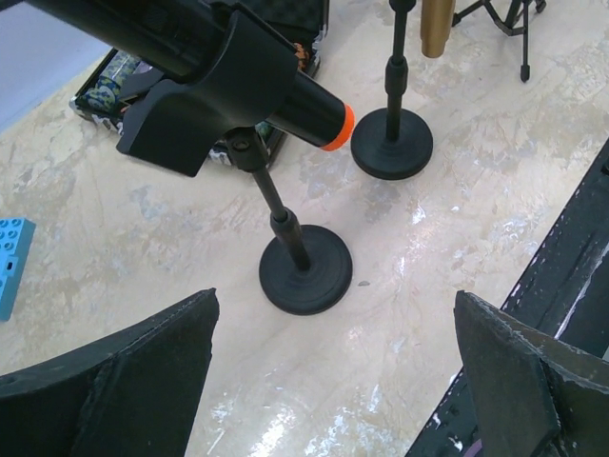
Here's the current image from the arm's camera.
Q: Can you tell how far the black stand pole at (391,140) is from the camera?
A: 53.7 centimeters
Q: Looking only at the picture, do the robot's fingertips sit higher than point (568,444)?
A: yes
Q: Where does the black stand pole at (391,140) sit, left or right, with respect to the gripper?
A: right
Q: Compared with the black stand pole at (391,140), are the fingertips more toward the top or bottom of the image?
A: bottom
